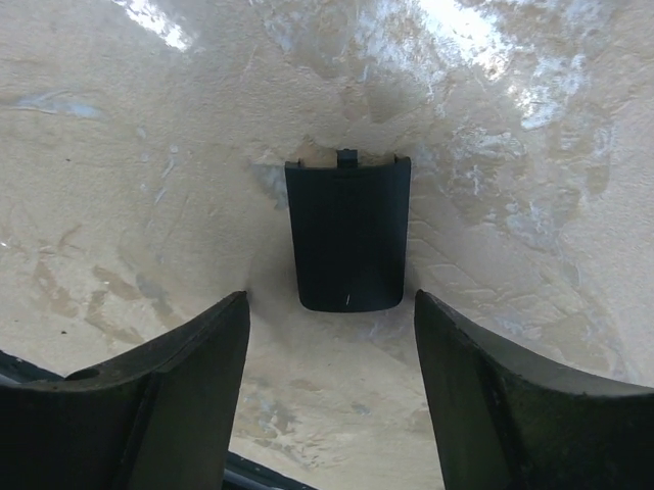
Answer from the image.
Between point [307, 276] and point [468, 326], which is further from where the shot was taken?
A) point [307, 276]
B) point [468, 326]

A

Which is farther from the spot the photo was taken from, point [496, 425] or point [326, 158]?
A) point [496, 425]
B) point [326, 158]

B

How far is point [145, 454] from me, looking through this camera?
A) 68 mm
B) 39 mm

A

